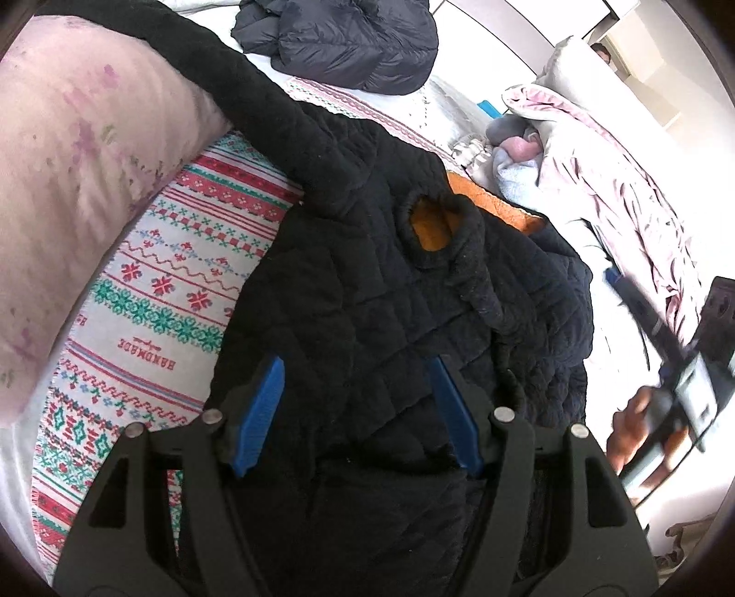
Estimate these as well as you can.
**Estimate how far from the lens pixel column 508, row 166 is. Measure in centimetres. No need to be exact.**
Roughly 40 cm.

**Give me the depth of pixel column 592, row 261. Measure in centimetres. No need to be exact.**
Roughly 43 cm.

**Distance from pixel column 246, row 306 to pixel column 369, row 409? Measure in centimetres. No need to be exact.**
Roughly 10 cm.

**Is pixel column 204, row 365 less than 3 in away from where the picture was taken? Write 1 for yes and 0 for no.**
0

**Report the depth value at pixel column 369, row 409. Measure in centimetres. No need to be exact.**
Roughly 17 cm.

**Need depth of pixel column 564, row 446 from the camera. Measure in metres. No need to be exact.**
Roughly 0.06 m.

